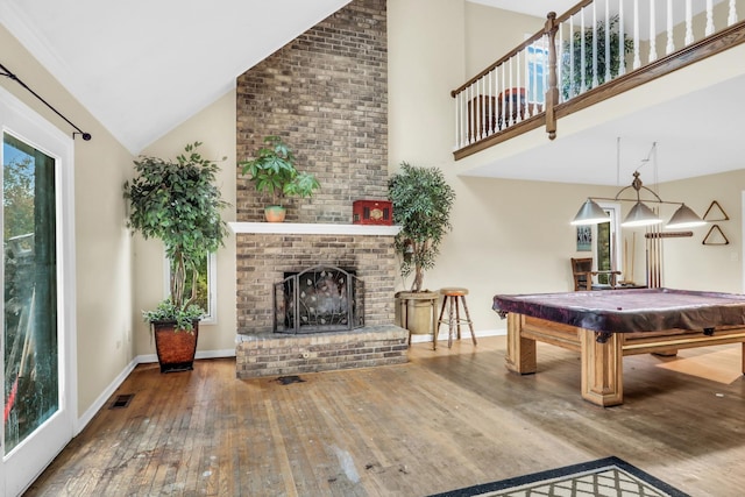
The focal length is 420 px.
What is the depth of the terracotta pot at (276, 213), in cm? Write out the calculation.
Opposite edges: (264, 213), (286, 213)
Physical size: about 24.6 cm
Size in the image = 286 - 264 = 22 px
Depth = focal length * physical size / size in the image = 420 * 24.6 / 22 = 469.6 cm
